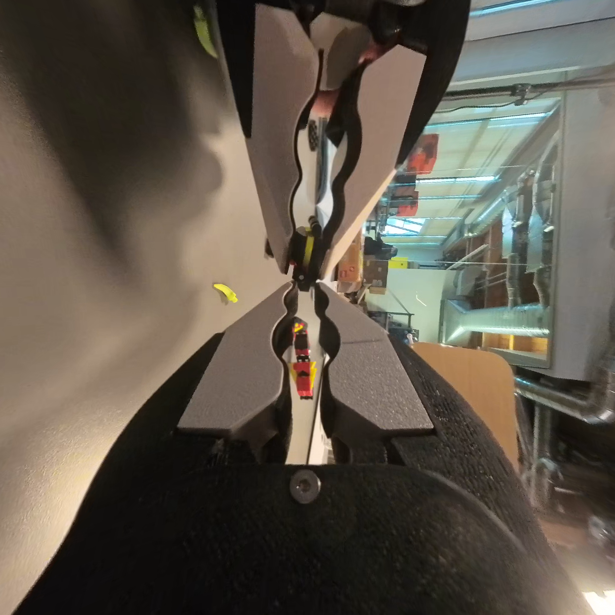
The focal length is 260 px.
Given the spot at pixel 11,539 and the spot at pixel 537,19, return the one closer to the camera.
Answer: The spot at pixel 11,539.
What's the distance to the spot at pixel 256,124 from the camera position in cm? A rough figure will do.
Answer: Around 10 centimetres.
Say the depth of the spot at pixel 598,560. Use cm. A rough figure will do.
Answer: Around 56 centimetres.
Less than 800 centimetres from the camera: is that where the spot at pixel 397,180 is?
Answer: Yes.
